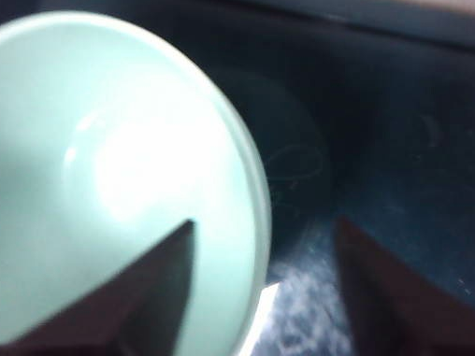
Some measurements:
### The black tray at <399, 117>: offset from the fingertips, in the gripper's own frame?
Right by 4.5 cm / up by 2.5 cm / forward by 3.1 cm

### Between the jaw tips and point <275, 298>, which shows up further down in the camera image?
Point <275, 298>

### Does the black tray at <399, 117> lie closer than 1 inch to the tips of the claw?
No

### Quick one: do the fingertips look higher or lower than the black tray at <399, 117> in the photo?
Lower

